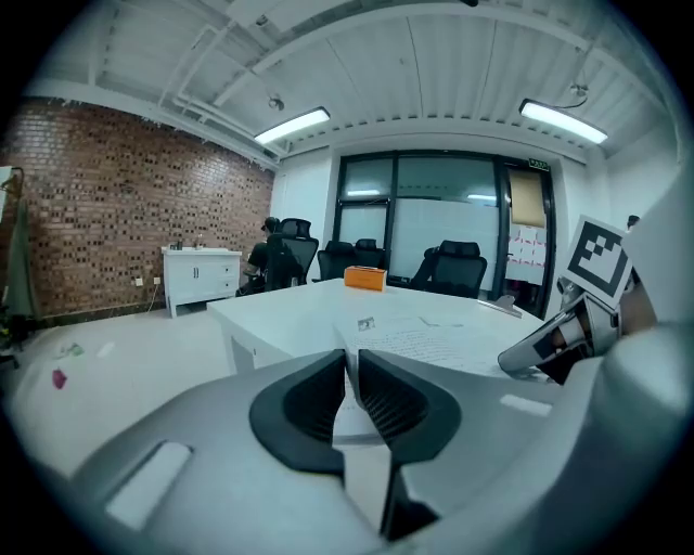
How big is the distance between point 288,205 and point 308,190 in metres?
0.463

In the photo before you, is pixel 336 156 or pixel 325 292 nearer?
pixel 325 292

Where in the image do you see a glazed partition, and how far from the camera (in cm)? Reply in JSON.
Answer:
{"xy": [434, 216], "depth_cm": 209.5}

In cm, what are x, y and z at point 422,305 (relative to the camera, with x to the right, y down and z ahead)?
(21.1, 9.4, 44.0)

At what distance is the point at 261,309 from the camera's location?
0.293m

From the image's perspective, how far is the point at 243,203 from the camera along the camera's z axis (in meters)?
2.347

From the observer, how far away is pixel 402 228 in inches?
89.85

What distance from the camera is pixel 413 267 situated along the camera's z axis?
2257 mm

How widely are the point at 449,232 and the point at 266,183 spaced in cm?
323.4

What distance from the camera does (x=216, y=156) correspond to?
1705mm

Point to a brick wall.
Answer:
[130, 206]

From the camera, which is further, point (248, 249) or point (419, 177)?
point (248, 249)

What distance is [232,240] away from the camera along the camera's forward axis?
7.573 ft

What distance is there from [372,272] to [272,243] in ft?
3.182

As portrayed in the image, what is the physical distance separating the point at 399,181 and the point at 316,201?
133.2cm

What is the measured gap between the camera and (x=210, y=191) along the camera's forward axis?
1.802 m

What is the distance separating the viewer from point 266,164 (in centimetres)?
247.9

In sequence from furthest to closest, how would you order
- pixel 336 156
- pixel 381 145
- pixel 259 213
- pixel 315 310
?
1. pixel 259 213
2. pixel 336 156
3. pixel 381 145
4. pixel 315 310

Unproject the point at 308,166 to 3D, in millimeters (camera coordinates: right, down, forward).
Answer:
(-695, -1827, 2461)
